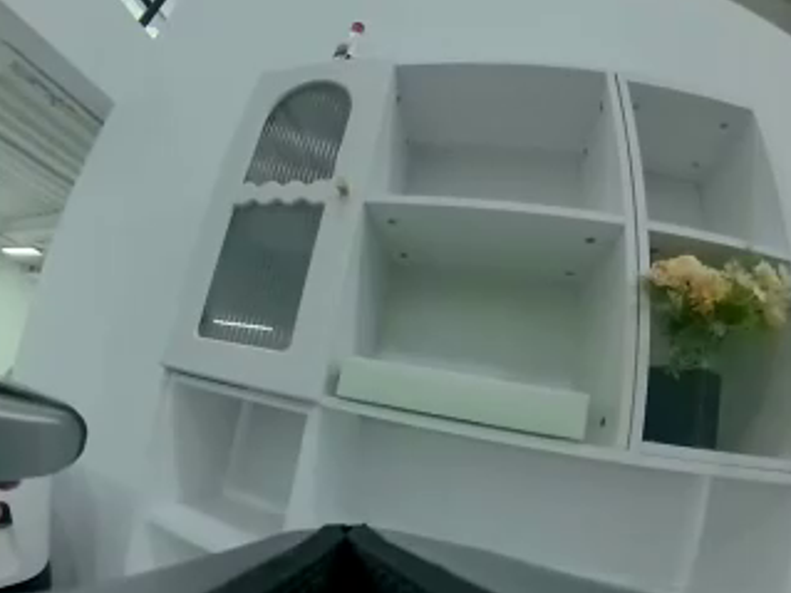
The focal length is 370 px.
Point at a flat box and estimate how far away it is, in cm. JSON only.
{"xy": [464, 398], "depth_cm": 44.8}
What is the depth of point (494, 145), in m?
0.743
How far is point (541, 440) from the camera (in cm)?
41.4
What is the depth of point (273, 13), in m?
1.176
